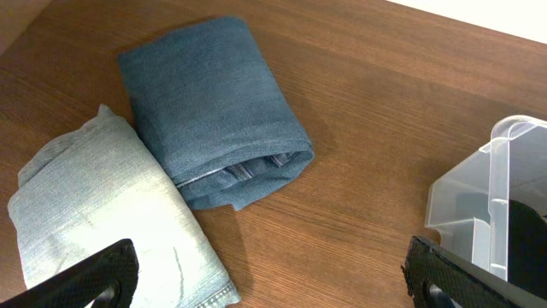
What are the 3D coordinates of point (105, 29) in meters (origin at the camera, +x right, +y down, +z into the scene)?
(-0.274, -0.203, 0.446)

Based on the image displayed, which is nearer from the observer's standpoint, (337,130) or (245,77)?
(245,77)

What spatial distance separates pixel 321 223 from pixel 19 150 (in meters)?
0.405

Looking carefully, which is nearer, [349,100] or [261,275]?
[261,275]

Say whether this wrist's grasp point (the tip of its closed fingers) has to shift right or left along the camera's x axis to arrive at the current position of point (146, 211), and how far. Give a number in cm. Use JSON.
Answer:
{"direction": "left", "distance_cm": 13.1}

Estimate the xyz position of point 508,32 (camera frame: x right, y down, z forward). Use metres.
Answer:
(0.398, -0.209, 0.468)

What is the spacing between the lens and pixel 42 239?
0.915 feet

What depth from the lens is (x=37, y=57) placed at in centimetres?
42.0

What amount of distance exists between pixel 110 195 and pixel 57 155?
0.286ft

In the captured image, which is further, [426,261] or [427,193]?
[427,193]

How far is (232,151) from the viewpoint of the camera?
0.309m

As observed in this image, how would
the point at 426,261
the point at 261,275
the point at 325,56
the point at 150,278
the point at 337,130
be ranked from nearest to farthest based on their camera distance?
1. the point at 426,261
2. the point at 150,278
3. the point at 261,275
4. the point at 337,130
5. the point at 325,56

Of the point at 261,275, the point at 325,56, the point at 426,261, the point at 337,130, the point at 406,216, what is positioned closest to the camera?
the point at 426,261

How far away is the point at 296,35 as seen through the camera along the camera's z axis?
454 mm

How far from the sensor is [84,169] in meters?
0.297

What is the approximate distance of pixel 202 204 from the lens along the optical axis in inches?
12.85

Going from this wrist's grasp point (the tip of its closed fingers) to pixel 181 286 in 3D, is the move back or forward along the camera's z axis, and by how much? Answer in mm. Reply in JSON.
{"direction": "forward", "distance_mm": 184}

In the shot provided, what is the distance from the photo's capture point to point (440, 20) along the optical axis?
47.6cm

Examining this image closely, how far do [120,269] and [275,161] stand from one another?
0.265 metres

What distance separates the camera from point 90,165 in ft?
0.978

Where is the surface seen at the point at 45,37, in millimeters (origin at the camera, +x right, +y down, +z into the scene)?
(-362, -186, 435)

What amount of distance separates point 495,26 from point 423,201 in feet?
1.153

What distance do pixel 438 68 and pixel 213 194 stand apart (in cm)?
39.6

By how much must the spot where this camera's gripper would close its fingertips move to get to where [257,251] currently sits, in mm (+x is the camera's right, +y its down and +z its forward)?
(-19, 80, 231)

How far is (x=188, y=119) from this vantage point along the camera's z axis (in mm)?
327

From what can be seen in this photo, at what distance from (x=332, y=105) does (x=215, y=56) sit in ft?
0.580

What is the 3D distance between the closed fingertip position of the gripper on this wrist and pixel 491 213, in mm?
210
